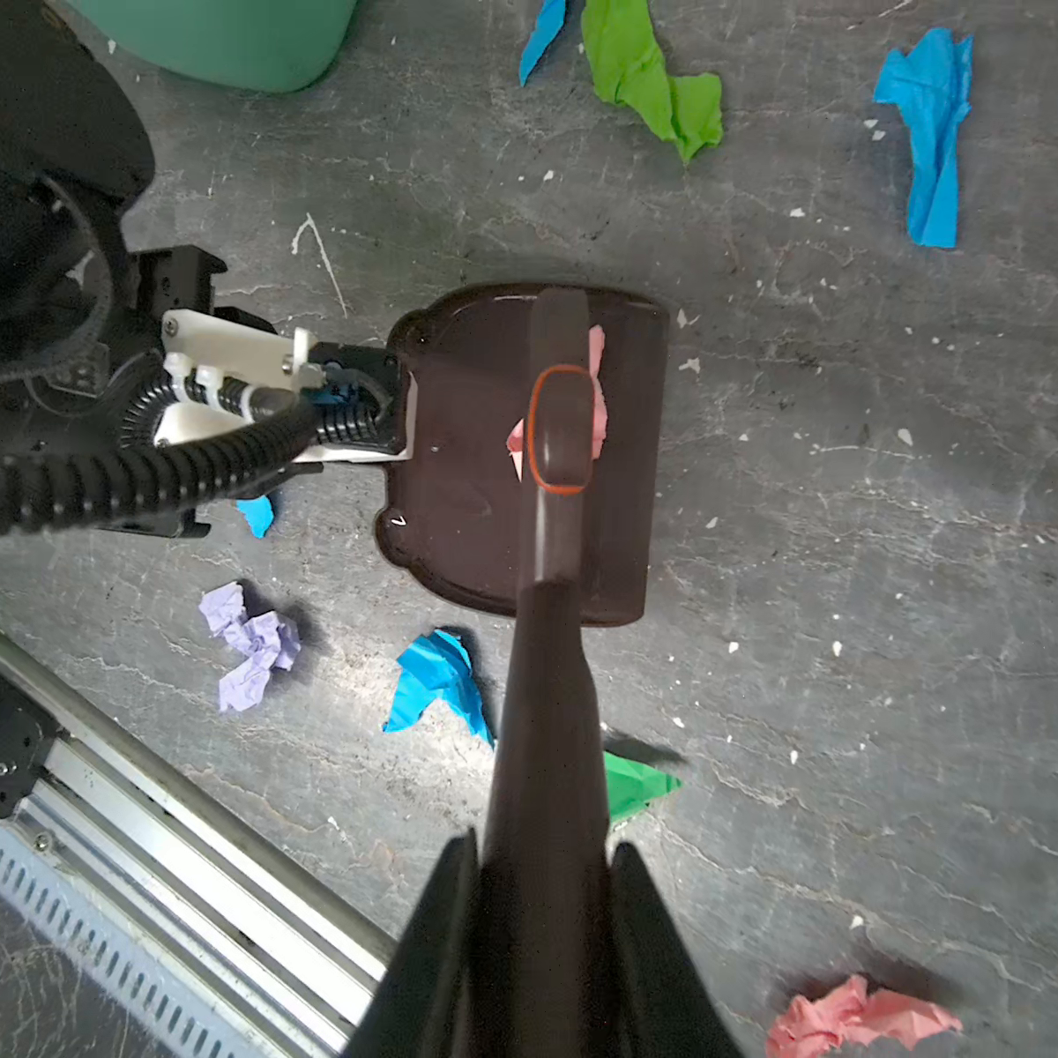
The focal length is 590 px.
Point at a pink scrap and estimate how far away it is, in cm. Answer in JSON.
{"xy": [851, 1016], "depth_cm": 28.4}
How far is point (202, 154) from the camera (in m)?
0.391
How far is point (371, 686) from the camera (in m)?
0.354
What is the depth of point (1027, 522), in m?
0.283
